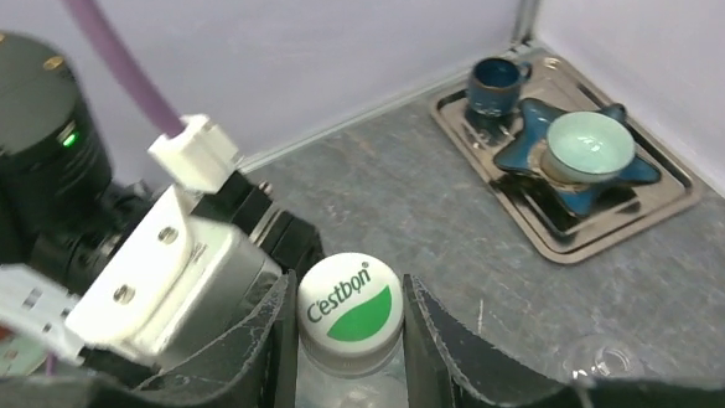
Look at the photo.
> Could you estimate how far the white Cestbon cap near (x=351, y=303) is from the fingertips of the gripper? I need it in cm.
1.5 cm
